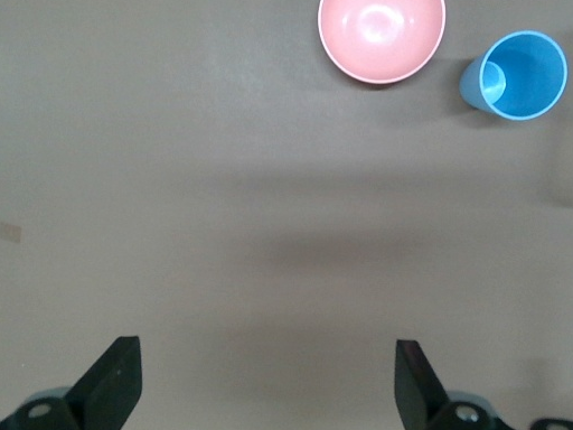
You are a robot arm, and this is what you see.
How far in the gripper's pointing direction does the pink bowl at <381, 15> lie beyond the fingertips in inches?
Approximately 14.1 inches.
Which way is the pink bowl at <381, 15> from the gripper, left or right?
Right.
